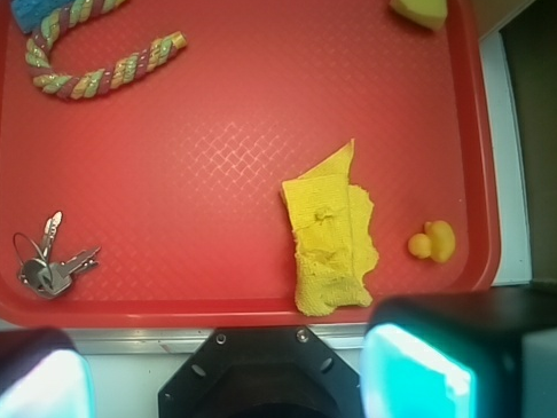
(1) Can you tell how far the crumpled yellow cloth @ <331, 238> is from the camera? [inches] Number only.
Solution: 11.3
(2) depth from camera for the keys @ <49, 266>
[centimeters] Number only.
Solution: 26.4
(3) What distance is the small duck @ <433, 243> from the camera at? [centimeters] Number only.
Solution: 30.3
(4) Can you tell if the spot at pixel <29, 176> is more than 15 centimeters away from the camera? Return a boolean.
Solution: true
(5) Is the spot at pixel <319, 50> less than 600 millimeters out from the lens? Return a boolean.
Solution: true
